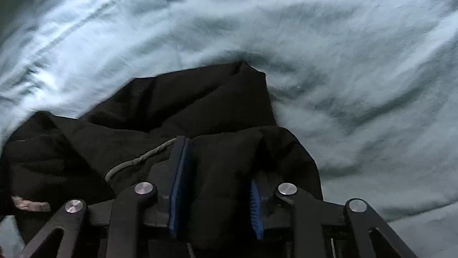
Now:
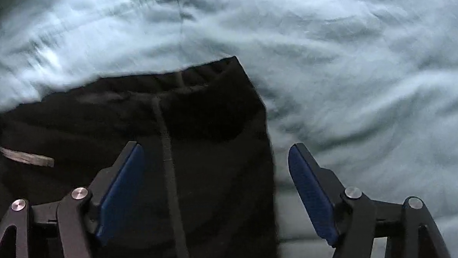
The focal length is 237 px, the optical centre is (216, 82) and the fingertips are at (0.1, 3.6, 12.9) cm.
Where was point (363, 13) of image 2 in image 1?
out of view
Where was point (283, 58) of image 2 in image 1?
[294, 21]
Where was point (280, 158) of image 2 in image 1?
[310, 144]
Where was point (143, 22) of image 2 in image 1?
[128, 16]
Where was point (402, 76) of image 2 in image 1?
[436, 20]
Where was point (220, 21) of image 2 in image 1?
out of view
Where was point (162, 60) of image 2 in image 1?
[156, 54]
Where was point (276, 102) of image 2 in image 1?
[297, 76]
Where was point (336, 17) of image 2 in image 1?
out of view
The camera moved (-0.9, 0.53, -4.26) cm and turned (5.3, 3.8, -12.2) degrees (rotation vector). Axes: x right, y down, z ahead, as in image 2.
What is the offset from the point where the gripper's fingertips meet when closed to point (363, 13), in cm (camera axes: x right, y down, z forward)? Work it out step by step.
Match in image 1: out of view, so can't triangulate
Depth by eye ≈ 20.1 cm
Right of the camera ≈ 15.0 cm
Down from the camera ≈ -7.1 cm
Offset = (right, down, depth) − fingertips = (15.0, -7.1, 20.1) − (0.1, 3.6, 12.9) = (14.9, -10.7, 7.2) cm
Between the fingers? no
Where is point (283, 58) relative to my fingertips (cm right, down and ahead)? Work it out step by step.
Match in image 1: (294, 21)
Lens distortion: small
With the camera's turn undone = (294, 21) rotated by (-5.3, -3.8, 12.2) degrees = (284, 60)
Parallax in y = 60 − 58 = 2 px, too small to triangulate
Depth by eye ≈ 23.4 cm
Right of the camera ≈ 6.8 cm
Down from the camera ≈ -2.5 cm
Offset = (right, down, depth) − fingertips = (6.8, -2.5, 23.4) − (0.1, 3.6, 12.9) = (6.7, -6.1, 10.5) cm
Between the fingers? no
